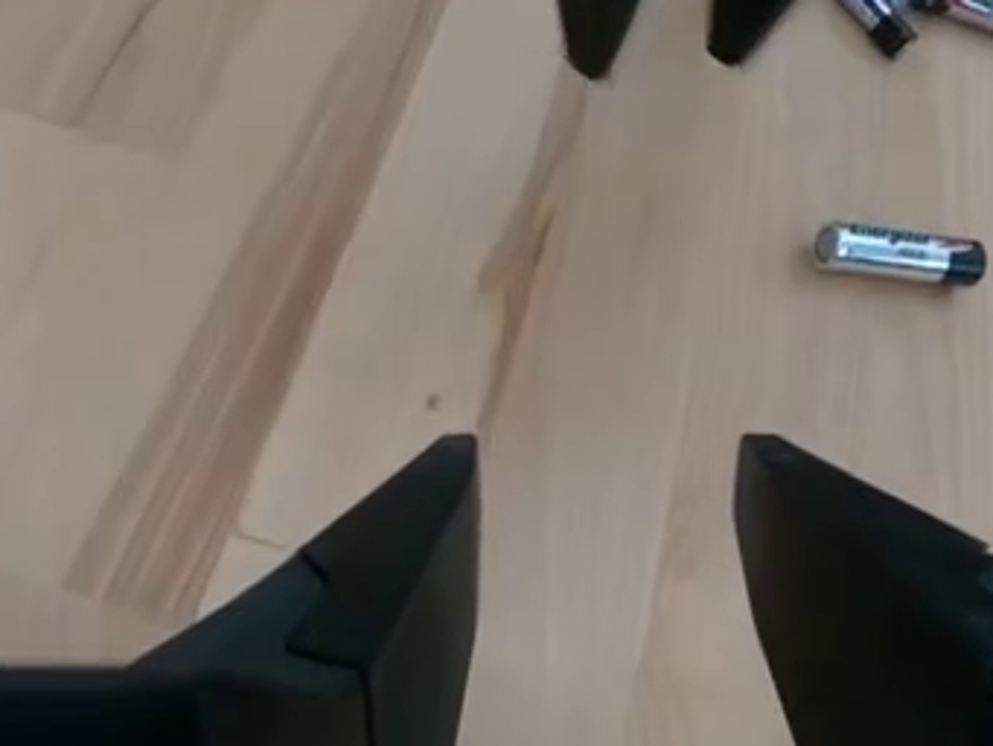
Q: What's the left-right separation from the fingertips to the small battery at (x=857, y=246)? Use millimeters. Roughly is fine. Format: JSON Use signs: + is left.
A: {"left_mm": -84}
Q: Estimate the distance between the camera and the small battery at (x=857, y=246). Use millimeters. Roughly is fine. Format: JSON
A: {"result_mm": 268}
